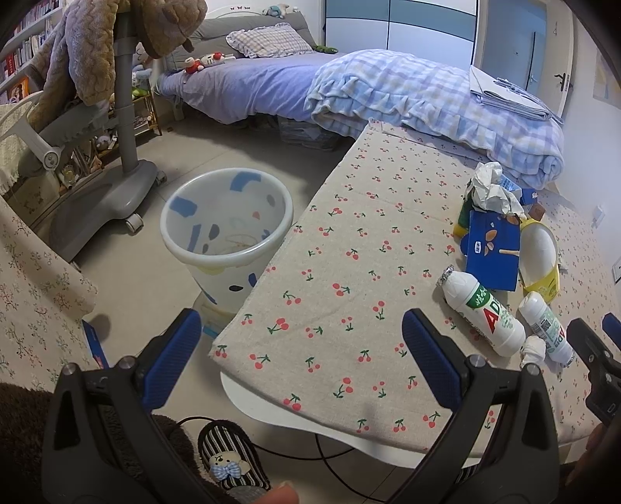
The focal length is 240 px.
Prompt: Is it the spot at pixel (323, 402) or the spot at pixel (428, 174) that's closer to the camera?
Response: spot at pixel (323, 402)

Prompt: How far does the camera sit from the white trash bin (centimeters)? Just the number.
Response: 45.6

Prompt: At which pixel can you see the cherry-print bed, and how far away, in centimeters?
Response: no cherry-print bed in view

